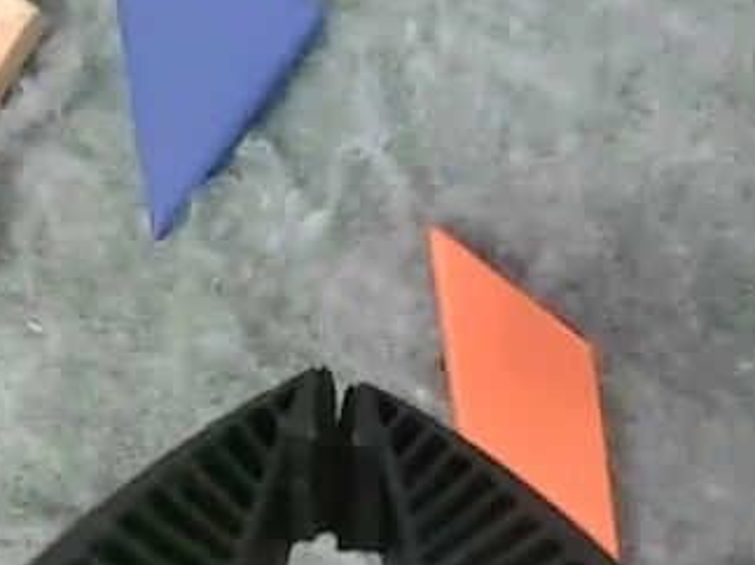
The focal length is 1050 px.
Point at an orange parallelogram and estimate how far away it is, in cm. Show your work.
Pixel: (522, 381)
Edges: (452, 403), (597, 382)
Apparent size = sqrt((597 - 452)^2 + (403 - 382)^2) = 147 px
True size ≈ 2.6 cm
Distance = focal length * true size / apparent size = 1050 * 2.6 / 147 = 18.6 cm
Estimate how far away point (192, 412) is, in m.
0.184
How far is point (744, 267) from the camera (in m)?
0.194
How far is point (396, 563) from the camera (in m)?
0.106
